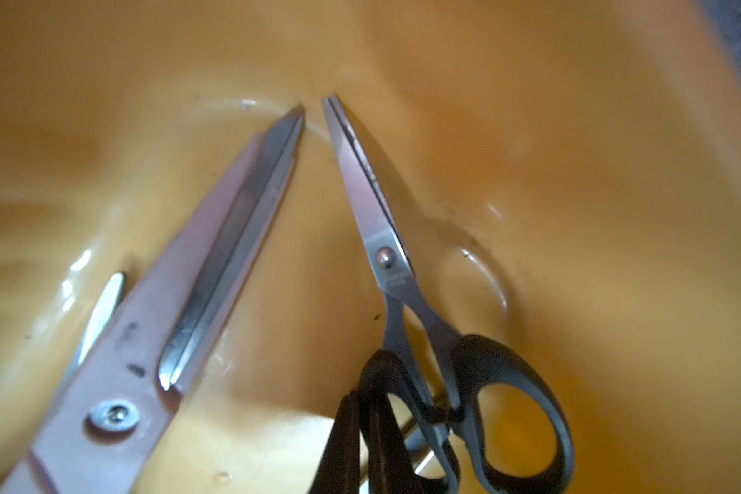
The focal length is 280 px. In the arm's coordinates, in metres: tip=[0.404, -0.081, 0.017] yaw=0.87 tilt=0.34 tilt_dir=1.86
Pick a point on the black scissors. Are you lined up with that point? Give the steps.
Black scissors: pixel (384, 242)
Where the gripper would land: (362, 397)
Gap right in the picture ≈ 0.005 m
Gap up in the picture ≈ 0.053 m
Picture right, in the arm's axes = (cos(yaw), sin(yaw)) = (cos(0.87), sin(0.87)) = (0.645, 0.764)
Picture up, in the arm's axes = (-sin(yaw), cos(yaw)) = (-0.764, 0.645)
Move = gap right × picture right + gap up × picture up = 0.005 × (0.645, 0.764) + 0.053 × (-0.764, 0.645) = (-0.037, 0.038) m
New position = tip + move = (0.404, -0.081) + (-0.037, 0.038) = (0.367, -0.043) m
Length of the move = √((-0.037)² + 0.038²) = 0.053 m
Lined up (within 0.02 m)? 0.053 ≥ 0.02, so no
